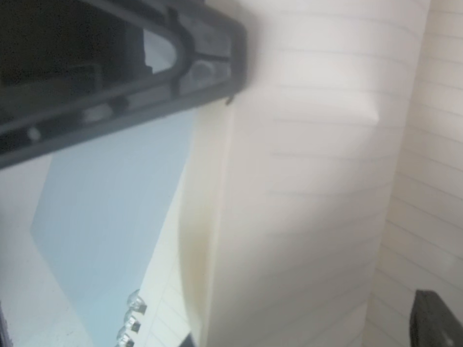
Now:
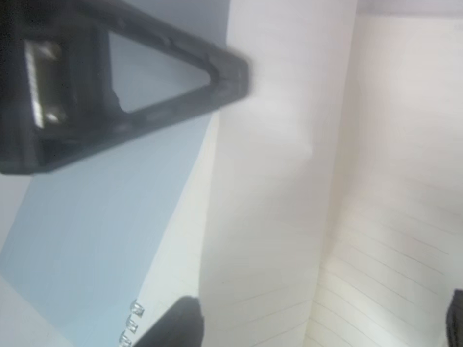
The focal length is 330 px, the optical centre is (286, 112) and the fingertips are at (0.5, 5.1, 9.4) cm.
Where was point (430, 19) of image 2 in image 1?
out of view
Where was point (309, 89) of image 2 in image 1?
[371, 24]
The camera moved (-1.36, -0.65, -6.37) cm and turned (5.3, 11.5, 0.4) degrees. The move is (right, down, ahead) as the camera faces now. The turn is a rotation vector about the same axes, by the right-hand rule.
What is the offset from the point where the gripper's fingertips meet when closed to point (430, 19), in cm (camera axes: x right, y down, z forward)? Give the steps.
In image 1: out of view, so can't triangulate
Estimated depth ≈ 18.3 cm
Right of the camera ≈ 8.0 cm
Down from the camera ≈ -4.8 cm
From the fingertips = (right, down, depth) - fingertips = (8.0, -4.8, 18.3) - (0.5, 5.1, 9.4) = (7.5, -9.9, 8.9) cm
If I closed now, would that point be between the fingertips? no
